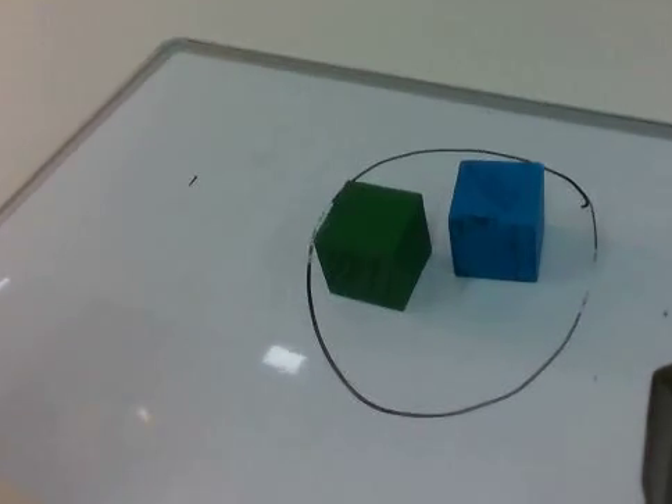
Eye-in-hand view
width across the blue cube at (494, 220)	2.0in
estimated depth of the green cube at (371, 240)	18.4in
